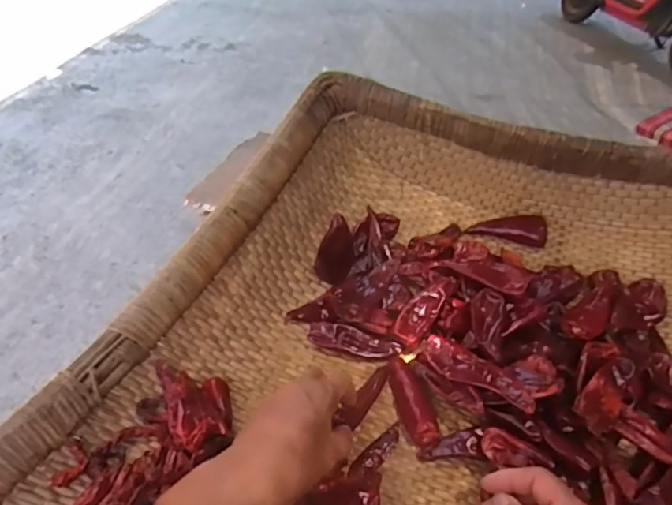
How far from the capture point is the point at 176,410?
421mm

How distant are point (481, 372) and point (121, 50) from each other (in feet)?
7.890

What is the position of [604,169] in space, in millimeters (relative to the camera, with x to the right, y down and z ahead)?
(289, -90, 549)

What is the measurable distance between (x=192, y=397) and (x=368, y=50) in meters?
2.454

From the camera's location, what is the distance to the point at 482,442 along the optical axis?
42.1 cm

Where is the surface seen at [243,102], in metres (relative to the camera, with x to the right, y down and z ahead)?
(-0.375, -0.605, 2.067)

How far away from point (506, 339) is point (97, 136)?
164.7 centimetres

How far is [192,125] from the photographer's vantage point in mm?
1794

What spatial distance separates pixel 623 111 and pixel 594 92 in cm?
22.2

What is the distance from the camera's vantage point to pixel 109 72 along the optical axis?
217.7cm

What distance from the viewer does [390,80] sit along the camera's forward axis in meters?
2.306

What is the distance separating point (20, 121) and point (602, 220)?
6.222 feet

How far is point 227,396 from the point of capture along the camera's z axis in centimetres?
46.5

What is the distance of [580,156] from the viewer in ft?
1.803

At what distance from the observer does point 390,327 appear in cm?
51.6

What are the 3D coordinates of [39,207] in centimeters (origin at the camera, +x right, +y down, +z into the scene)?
(-82.5, -12.6, 141.8)

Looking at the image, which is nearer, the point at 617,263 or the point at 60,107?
the point at 617,263

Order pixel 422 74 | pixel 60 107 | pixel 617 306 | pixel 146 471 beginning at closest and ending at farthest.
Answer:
1. pixel 146 471
2. pixel 617 306
3. pixel 60 107
4. pixel 422 74

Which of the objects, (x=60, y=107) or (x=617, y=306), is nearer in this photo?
(x=617, y=306)

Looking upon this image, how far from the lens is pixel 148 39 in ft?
7.991

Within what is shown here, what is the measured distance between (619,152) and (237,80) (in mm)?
1857

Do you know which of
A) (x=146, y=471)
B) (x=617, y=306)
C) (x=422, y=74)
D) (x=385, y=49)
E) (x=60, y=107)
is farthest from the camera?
(x=385, y=49)

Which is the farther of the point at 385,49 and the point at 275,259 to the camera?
the point at 385,49
